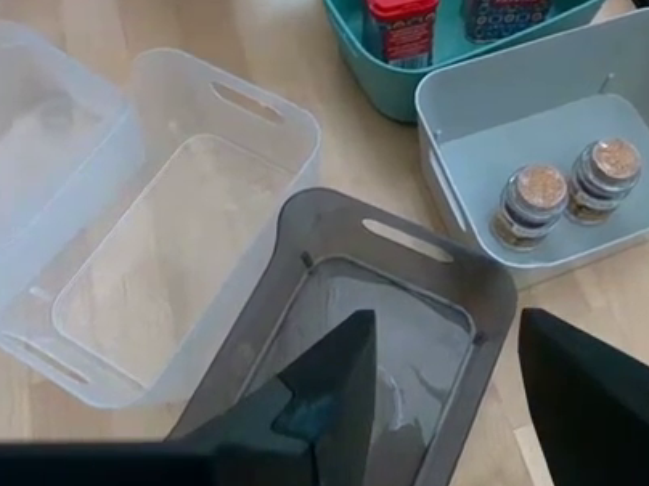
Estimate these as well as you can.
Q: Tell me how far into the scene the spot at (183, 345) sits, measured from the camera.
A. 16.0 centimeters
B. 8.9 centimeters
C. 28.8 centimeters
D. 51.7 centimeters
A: C.
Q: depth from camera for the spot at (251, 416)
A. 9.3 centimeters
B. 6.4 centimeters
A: B.
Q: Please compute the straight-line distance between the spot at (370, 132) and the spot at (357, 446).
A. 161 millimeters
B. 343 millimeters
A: B.
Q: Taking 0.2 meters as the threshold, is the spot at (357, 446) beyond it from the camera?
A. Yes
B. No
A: B.
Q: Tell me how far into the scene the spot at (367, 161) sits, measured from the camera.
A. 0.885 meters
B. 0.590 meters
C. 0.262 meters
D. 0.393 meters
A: D.
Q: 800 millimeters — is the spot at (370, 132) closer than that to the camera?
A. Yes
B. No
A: A.
